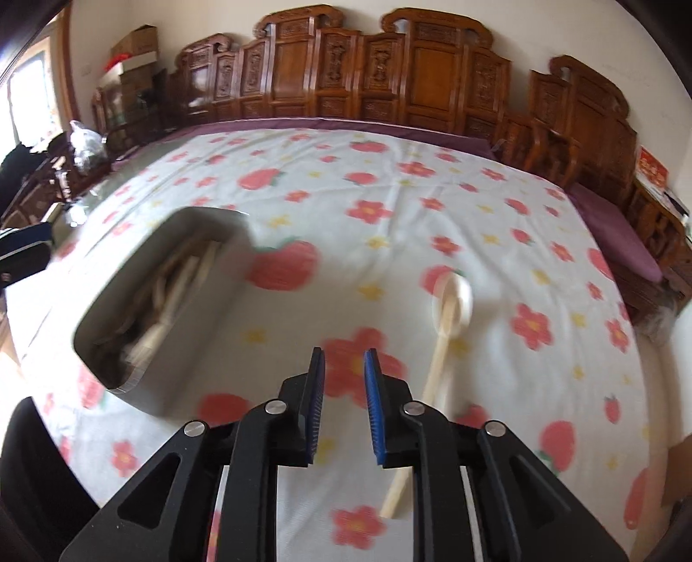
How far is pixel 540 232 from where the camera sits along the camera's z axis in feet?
1.08

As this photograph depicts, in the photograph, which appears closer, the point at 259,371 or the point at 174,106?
the point at 259,371

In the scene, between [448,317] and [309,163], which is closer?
[448,317]

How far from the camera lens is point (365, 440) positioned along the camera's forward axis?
0.541 feet

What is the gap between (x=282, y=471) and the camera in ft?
0.49

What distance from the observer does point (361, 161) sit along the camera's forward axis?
0.45 meters

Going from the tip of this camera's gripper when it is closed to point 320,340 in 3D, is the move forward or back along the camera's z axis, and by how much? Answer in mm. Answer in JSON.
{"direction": "forward", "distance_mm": 88}

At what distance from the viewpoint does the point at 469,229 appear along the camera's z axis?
32.1cm

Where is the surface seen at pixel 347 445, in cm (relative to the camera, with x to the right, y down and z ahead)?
(0.2, 10.6, 16.3)

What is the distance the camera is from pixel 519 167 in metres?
0.63

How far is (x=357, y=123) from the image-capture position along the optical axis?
99.8 cm

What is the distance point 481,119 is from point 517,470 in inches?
50.90

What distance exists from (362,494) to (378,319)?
14.5cm

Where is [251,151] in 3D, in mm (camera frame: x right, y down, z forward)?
(-205, -312, 507)

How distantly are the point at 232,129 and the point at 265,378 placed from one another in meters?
1.33

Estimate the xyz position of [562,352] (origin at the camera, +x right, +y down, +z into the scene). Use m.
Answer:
(0.224, 0.062, 0.201)

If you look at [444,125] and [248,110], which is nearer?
[444,125]

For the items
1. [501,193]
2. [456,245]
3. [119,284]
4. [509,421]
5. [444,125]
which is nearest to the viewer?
[509,421]

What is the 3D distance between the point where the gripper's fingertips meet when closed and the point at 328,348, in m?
0.09

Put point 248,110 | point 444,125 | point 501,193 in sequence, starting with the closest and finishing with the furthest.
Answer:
point 501,193
point 444,125
point 248,110

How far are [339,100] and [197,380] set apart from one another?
51.43 inches

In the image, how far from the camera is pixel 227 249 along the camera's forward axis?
21.1 cm

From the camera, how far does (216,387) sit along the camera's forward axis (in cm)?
18.7

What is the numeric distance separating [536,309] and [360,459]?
0.23 m

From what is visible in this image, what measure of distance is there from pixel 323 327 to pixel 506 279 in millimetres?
210

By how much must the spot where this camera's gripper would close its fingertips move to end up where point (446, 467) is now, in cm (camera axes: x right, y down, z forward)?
(2.5, 0.7, -7.7)

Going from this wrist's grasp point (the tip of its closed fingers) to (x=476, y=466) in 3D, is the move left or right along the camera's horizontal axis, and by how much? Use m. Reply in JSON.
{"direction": "right", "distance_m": 0.037}
